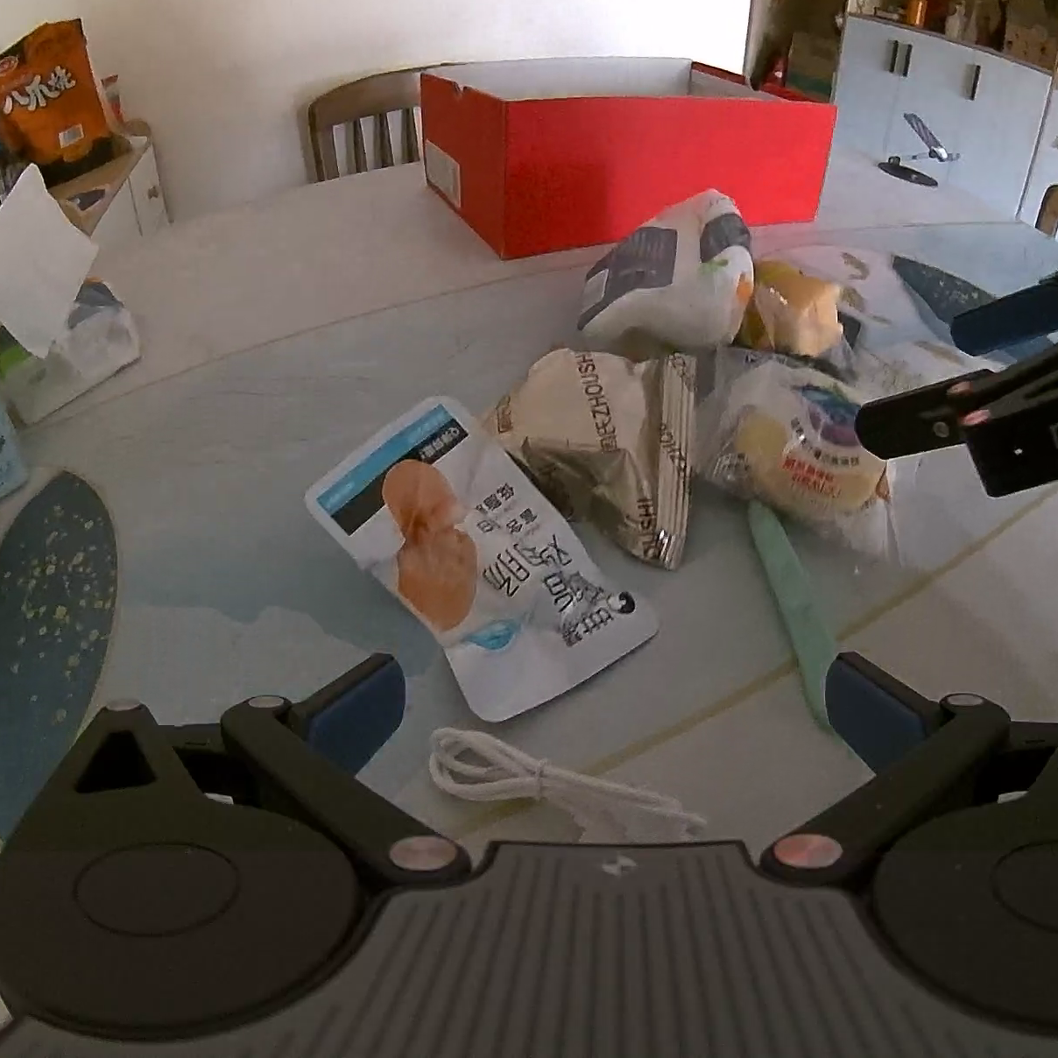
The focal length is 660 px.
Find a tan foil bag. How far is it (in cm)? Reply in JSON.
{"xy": [601, 431], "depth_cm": 23.2}
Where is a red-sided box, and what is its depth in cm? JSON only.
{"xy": [552, 154], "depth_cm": 36.5}
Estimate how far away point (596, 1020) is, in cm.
3.8
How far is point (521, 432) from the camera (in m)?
0.233
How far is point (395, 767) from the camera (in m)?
0.170
